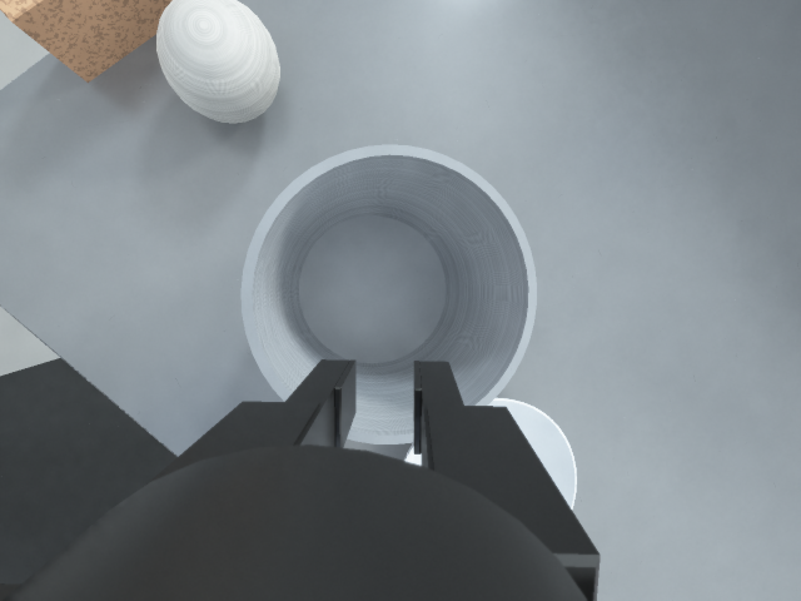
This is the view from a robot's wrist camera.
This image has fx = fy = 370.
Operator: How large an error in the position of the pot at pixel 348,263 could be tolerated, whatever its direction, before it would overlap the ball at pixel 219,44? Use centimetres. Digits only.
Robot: 6.9
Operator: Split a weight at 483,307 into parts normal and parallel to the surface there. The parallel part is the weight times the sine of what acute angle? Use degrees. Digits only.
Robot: 83
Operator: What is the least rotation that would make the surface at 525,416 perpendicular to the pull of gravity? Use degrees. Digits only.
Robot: 62
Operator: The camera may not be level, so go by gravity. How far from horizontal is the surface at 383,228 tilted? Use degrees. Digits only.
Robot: 0
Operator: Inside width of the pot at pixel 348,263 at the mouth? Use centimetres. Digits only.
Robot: 13.6
